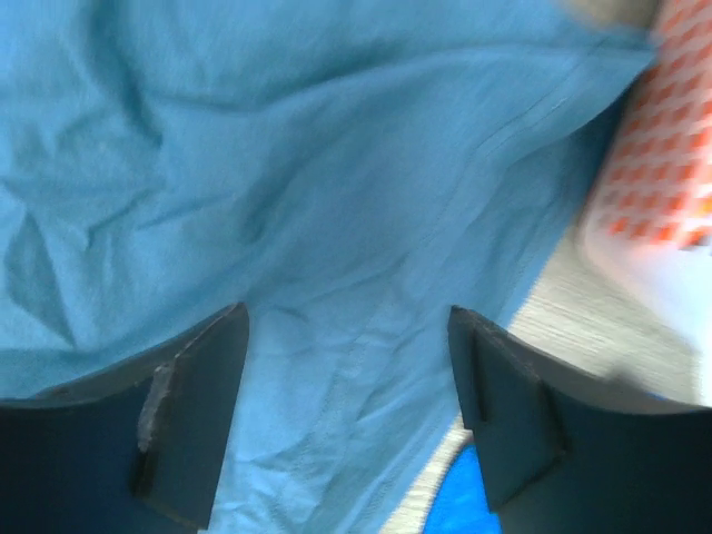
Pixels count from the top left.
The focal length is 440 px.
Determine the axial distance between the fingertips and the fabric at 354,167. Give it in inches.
About 2.3 in, forward only.
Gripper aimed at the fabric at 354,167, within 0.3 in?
No
